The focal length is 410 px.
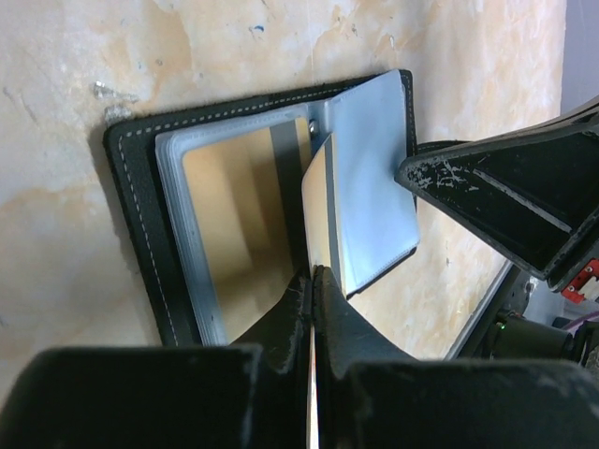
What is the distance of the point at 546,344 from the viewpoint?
0.33 m

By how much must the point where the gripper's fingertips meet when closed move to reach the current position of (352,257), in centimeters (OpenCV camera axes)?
(2.0, -0.4, 4.1)

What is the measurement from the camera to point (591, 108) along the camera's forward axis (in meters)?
0.16

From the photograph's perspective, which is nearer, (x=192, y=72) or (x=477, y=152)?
(x=192, y=72)

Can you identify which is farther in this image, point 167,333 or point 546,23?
point 546,23

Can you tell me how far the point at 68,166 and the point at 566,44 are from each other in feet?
1.75

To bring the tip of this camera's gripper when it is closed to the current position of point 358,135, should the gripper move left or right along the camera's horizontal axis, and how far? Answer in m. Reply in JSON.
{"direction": "right", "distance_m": 0.021}

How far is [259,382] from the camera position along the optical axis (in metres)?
0.04

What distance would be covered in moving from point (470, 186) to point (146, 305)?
0.14 meters

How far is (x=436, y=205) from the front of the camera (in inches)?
7.54

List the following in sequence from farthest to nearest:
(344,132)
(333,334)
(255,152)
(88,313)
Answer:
(344,132) > (255,152) > (88,313) > (333,334)

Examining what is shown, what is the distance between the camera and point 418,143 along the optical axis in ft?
0.76

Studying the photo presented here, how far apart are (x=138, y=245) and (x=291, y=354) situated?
0.217 ft

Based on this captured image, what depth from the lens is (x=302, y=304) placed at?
10.5 centimetres

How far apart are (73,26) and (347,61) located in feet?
0.36

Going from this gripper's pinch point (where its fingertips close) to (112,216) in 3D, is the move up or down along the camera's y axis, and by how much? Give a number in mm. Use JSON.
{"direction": "up", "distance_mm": 22}

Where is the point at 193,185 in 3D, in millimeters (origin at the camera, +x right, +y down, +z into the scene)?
(-32, -12, 124)

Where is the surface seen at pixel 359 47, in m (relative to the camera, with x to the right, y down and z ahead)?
(0.027, -0.079, 0.178)

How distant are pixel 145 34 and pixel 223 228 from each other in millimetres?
61

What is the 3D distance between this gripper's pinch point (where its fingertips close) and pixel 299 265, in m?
0.02

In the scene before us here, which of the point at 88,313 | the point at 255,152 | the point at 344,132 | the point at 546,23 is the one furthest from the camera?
the point at 546,23

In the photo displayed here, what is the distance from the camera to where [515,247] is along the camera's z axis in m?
0.18

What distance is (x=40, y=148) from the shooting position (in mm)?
101

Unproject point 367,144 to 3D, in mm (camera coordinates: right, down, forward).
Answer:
(31, -36, 183)

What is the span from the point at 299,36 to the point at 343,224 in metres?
0.08

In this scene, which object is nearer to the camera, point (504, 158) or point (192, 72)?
point (192, 72)

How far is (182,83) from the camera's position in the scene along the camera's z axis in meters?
0.12
